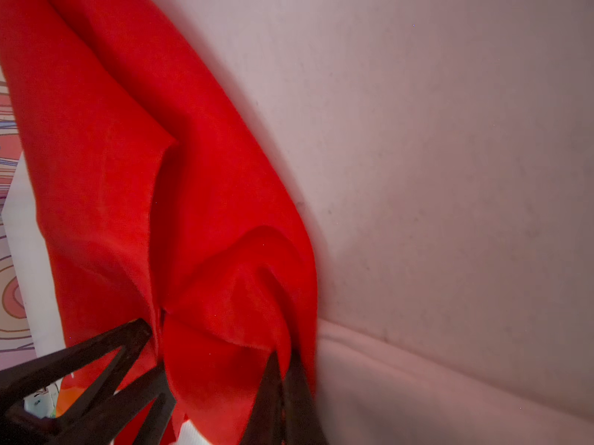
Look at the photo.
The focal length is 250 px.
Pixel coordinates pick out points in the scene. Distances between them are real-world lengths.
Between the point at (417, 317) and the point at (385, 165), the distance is 4.2cm.
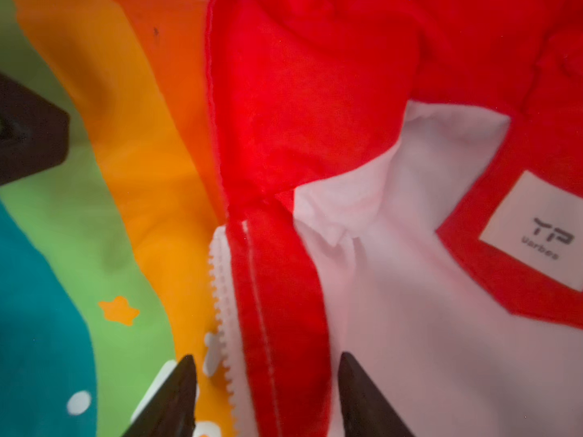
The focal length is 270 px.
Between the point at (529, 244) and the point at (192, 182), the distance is 14.4cm.
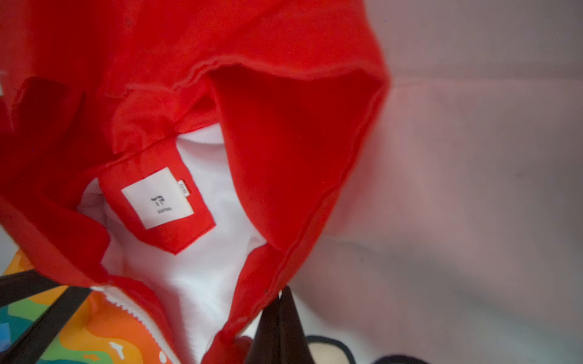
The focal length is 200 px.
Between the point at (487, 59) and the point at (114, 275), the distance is 21.5cm.
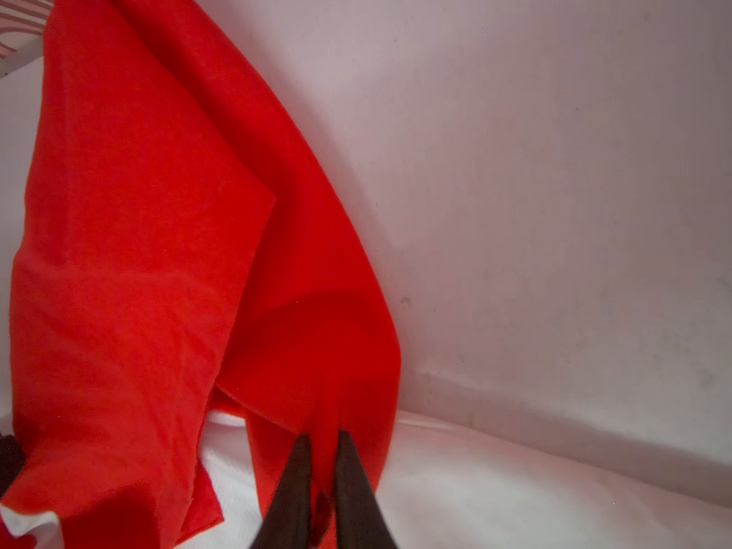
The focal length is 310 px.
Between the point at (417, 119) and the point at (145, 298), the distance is 13.6cm.
